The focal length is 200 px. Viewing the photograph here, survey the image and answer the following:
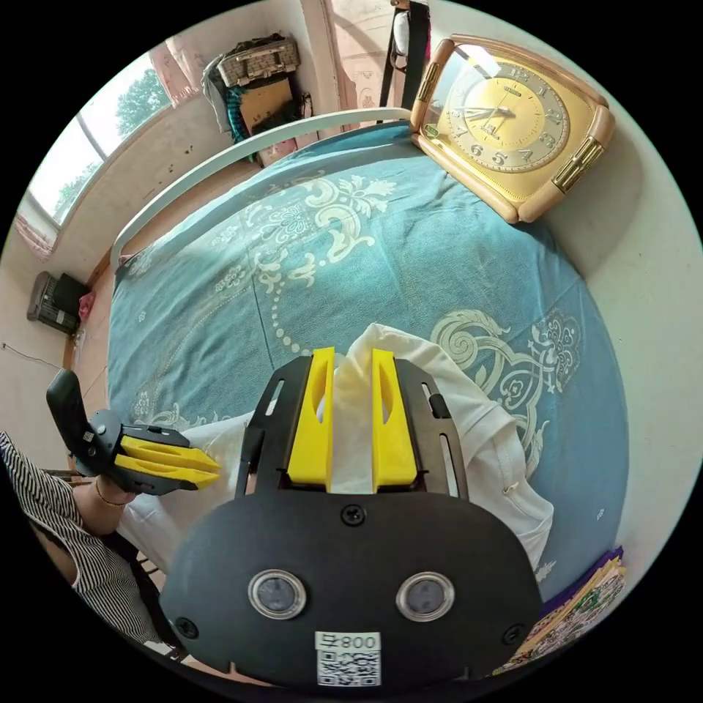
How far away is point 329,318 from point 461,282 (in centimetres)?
18.4

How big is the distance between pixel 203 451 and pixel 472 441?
323 millimetres

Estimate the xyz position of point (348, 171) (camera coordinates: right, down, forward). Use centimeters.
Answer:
(-0.9, -37.1, 31.3)

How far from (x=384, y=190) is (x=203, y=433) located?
47.6 centimetres

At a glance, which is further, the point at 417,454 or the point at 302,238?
the point at 302,238

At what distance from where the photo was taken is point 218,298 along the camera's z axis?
0.27 metres

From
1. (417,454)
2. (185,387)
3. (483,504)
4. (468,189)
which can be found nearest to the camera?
(417,454)

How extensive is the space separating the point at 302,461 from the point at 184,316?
34.8 cm

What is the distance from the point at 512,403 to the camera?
20.4 centimetres

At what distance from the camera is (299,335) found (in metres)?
0.25

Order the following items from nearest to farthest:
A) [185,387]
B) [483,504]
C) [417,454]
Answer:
[417,454] < [483,504] < [185,387]

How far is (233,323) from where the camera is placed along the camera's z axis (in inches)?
10.12

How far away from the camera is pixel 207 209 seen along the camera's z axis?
0.33 meters

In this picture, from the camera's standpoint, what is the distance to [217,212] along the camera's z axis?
318 millimetres

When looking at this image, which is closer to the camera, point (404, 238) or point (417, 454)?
point (417, 454)

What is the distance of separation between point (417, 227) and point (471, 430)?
289 mm

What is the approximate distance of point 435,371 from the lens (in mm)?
208

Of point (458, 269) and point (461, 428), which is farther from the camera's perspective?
point (458, 269)

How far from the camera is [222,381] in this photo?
0.24 metres

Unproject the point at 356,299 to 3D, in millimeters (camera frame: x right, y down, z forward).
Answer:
(4, -70, 251)

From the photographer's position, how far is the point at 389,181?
0.976 ft

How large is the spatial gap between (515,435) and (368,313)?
0.758 ft

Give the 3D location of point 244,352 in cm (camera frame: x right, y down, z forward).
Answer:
(-14.3, -0.4, 24.7)
